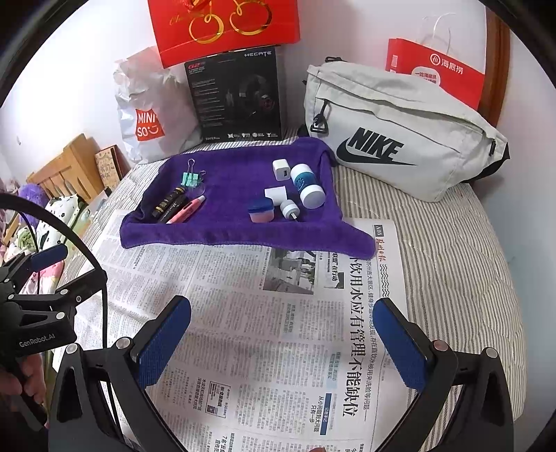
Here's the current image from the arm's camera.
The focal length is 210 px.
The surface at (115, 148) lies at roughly 25 inches from the camera.
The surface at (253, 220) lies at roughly 12 inches from the camera.
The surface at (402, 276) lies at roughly 9 inches from the camera.
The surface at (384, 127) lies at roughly 11 inches from the camera.
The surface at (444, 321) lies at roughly 8 inches from the camera.
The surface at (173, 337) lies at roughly 3 inches from the camera.
